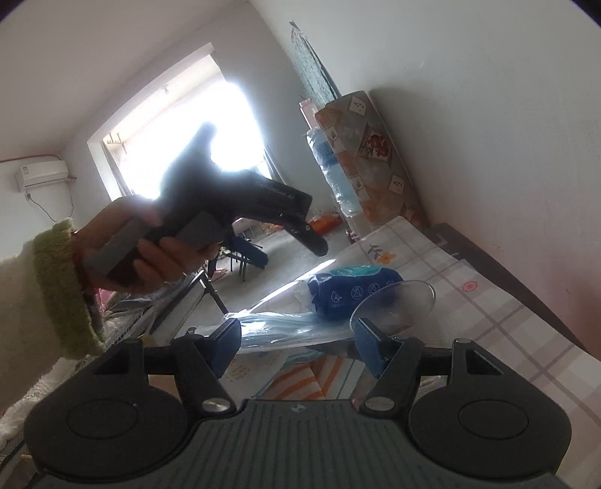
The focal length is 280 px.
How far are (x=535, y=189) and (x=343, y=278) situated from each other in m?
0.34

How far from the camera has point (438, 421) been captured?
0.157 feet

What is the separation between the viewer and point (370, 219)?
1.01m

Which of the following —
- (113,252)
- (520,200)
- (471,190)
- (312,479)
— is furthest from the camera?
(471,190)

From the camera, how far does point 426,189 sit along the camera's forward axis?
0.81 m

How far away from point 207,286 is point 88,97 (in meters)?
2.65

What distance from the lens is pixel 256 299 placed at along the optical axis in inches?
74.61

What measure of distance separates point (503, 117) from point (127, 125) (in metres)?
4.20

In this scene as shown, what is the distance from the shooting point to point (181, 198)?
0.689 feet

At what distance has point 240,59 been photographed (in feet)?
7.54

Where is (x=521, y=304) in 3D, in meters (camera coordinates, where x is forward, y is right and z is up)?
(0.213, 0.220, -0.047)

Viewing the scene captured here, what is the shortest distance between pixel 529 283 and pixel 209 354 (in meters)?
0.59

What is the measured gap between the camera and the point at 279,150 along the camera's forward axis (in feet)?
8.48

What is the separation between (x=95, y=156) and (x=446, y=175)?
3.70 meters

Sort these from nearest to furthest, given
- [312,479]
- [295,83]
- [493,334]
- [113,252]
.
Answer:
[312,479]
[113,252]
[493,334]
[295,83]

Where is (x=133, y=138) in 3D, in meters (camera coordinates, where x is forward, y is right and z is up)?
(3.348, -2.453, 1.755)

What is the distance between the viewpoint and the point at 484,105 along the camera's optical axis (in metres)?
0.33

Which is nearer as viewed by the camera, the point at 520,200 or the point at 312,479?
the point at 312,479

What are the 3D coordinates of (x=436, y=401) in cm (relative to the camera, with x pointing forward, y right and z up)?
(5.5, 3.2, -3.4)

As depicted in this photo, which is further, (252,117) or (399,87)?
(252,117)

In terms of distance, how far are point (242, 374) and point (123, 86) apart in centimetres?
353.8

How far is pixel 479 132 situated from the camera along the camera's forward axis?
1.287ft

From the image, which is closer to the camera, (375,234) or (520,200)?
(520,200)
